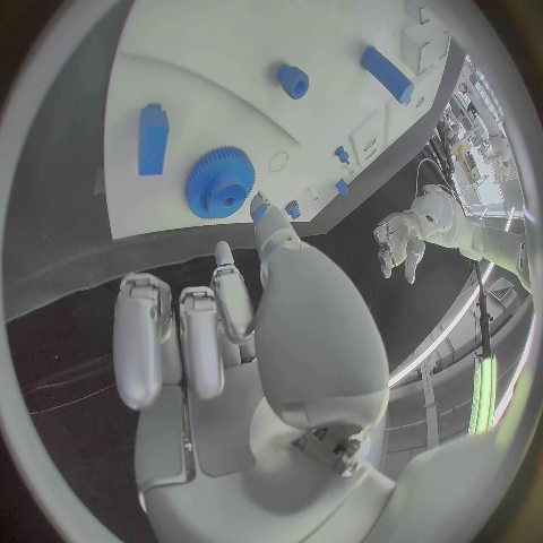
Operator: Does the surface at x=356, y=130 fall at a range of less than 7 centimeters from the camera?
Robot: no
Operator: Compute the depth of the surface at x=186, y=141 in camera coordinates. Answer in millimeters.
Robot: around 76 millimeters
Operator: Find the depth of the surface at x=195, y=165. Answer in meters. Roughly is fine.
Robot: around 0.09 meters
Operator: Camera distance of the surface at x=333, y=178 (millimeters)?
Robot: around 238 millimeters
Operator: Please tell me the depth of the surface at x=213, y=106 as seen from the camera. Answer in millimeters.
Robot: around 66 millimeters
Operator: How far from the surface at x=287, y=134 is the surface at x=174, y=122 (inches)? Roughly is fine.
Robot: around 4 inches
